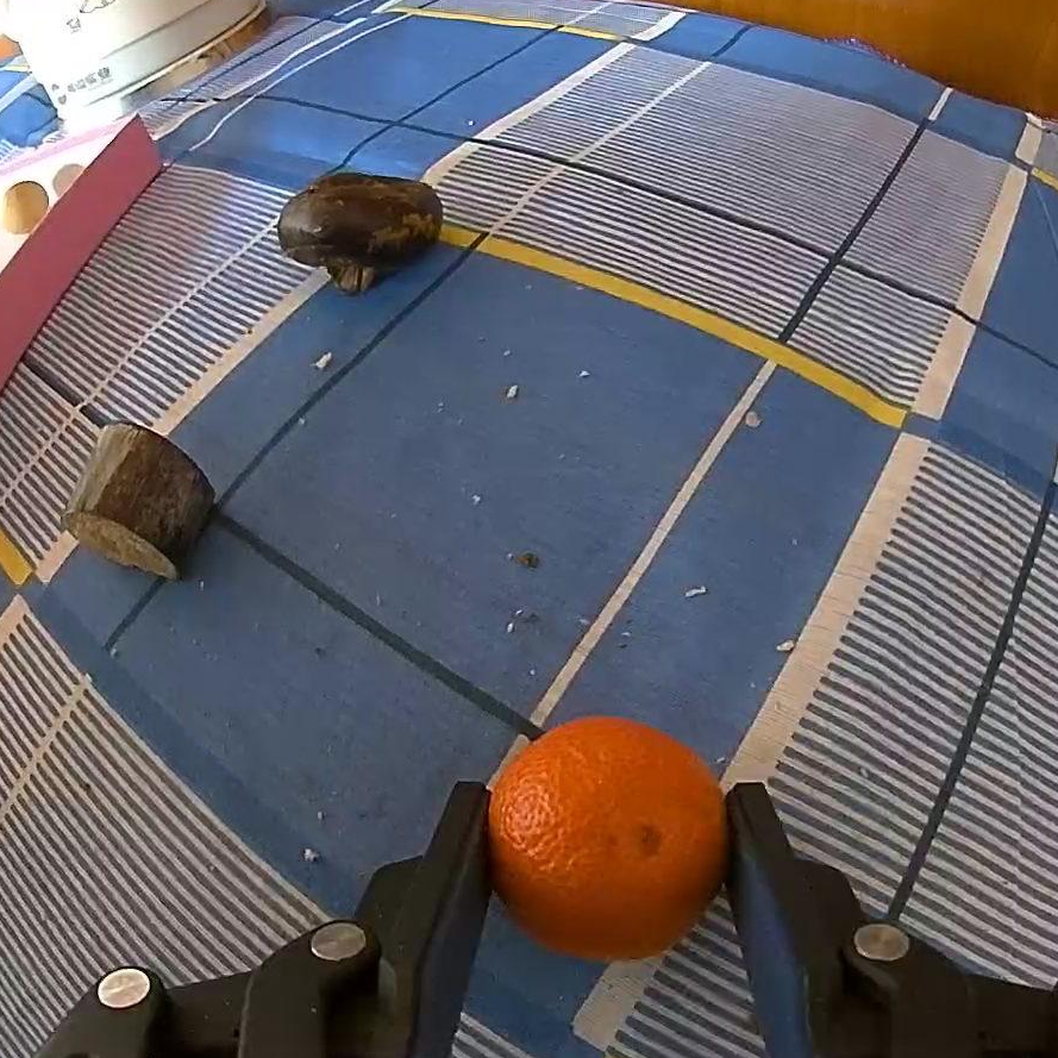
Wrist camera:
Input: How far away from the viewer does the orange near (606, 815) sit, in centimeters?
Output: 10.1 centimeters
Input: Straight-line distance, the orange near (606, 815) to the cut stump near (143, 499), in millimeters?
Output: 118 millimeters
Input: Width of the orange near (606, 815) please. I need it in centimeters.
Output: 3.6 centimeters
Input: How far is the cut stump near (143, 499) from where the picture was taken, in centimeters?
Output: 13.4 centimeters
